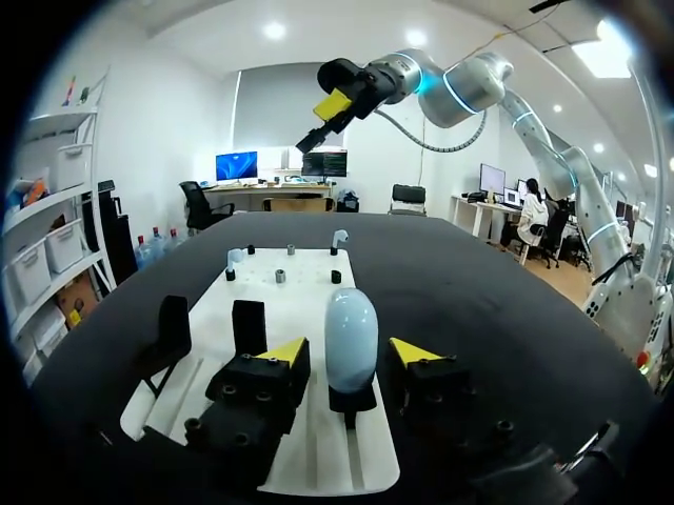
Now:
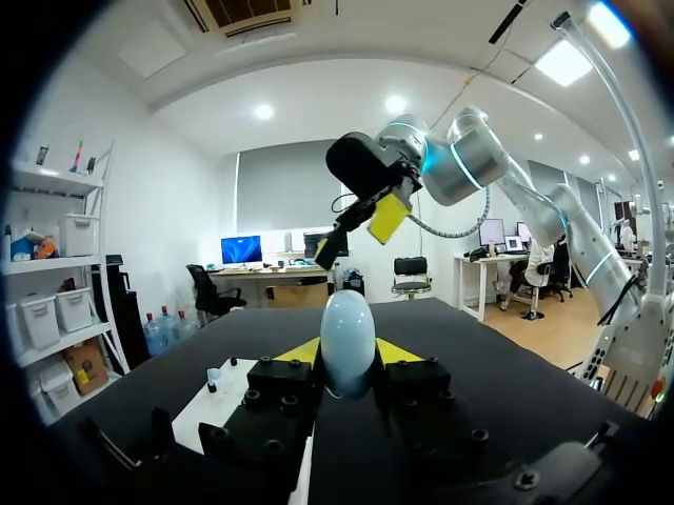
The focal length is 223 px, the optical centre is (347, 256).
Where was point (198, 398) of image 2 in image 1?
[212, 289]
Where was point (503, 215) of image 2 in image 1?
[508, 166]
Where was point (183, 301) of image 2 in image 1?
[175, 220]
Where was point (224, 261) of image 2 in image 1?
[218, 178]
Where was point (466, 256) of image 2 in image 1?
[463, 196]
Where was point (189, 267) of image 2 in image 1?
[182, 185]
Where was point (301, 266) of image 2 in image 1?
[297, 182]
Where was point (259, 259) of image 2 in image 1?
[254, 175]
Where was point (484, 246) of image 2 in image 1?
[483, 192]
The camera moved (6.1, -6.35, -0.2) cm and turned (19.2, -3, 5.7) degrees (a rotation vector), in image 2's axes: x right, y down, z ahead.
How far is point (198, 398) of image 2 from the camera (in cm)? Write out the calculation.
Same point in image 1: (212, 289)
Lens distortion: too large to triangulate
Depth by eye: about 19.1 cm
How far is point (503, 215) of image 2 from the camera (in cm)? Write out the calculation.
Same point in image 1: (508, 166)
Lens distortion: too large to triangulate
Depth by eye: about 257.1 cm
